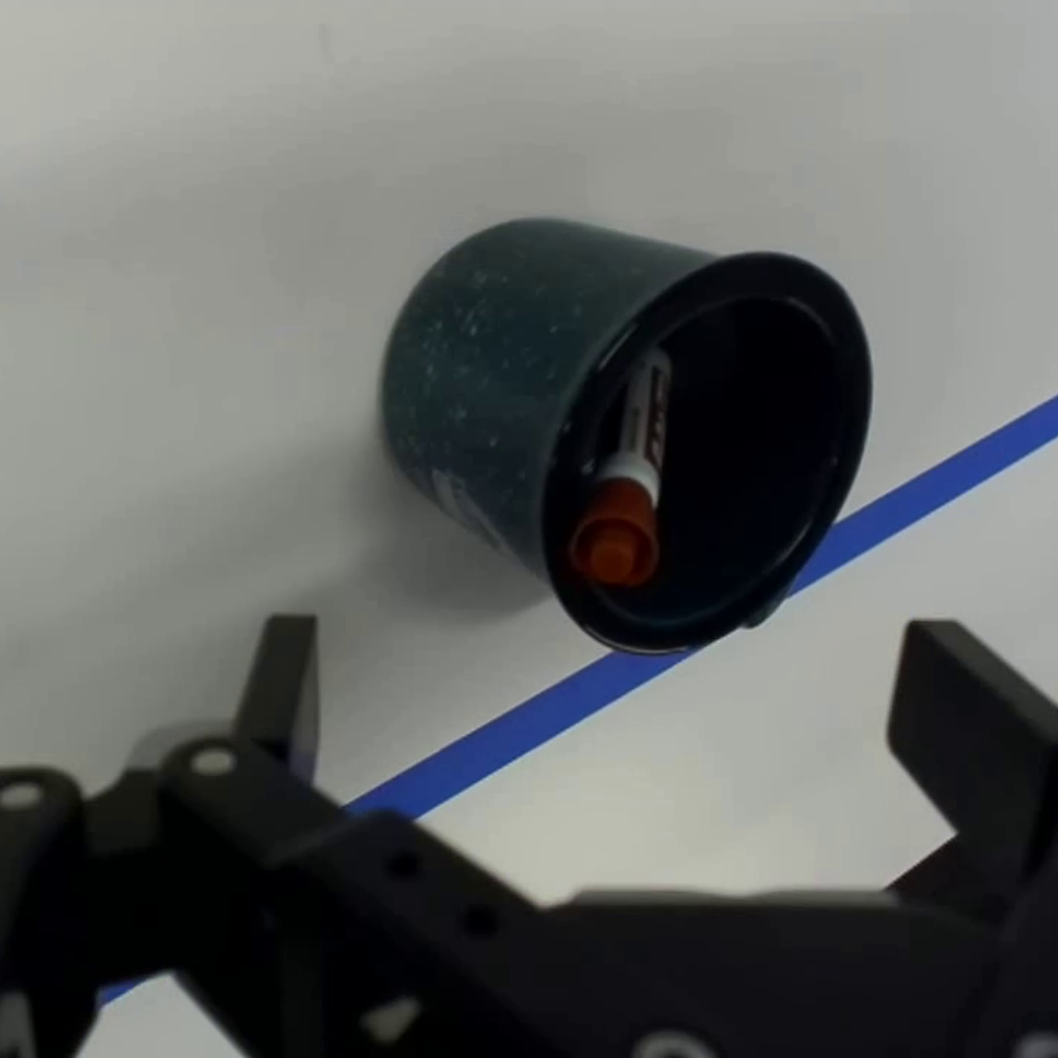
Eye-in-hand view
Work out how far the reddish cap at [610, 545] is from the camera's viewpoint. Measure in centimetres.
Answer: about 23.2cm
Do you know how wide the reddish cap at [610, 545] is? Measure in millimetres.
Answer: about 17mm
